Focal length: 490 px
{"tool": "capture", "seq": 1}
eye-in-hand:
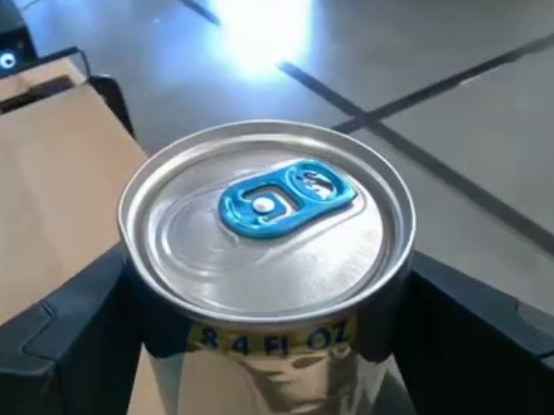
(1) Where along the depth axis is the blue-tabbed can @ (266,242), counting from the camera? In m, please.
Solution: 0.08 m
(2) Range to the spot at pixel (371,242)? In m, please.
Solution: 0.08 m
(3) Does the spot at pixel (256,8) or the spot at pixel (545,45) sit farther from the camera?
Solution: The spot at pixel (256,8)
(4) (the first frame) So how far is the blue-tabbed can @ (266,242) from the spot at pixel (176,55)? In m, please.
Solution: 2.63 m
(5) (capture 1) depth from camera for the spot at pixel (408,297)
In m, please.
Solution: 0.09 m
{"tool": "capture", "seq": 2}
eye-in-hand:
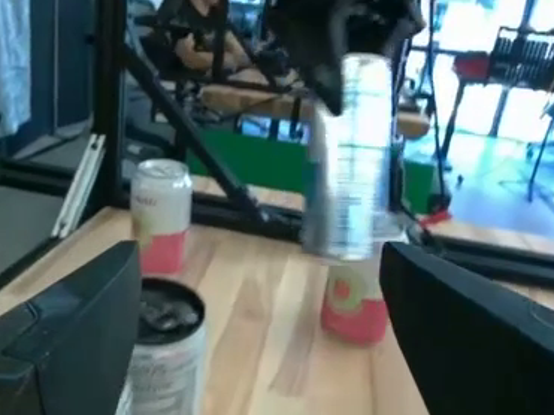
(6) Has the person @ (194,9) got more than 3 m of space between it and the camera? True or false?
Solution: False
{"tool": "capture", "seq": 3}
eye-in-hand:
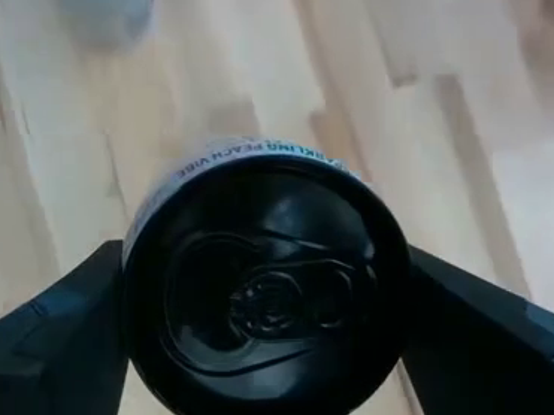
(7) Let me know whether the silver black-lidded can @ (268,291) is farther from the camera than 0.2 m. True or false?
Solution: False
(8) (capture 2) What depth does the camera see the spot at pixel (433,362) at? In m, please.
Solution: 0.09 m
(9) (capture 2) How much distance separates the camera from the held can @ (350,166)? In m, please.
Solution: 0.31 m
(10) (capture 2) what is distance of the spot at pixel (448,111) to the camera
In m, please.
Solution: 4.16 m
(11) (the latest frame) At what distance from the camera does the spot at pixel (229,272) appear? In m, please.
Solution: 0.09 m
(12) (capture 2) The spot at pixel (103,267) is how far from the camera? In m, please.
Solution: 0.09 m
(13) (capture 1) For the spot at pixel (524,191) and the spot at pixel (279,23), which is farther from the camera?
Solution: The spot at pixel (279,23)
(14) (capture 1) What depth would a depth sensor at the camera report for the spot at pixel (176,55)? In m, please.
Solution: 2.53 m
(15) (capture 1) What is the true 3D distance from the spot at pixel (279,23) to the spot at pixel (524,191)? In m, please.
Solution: 1.64 m
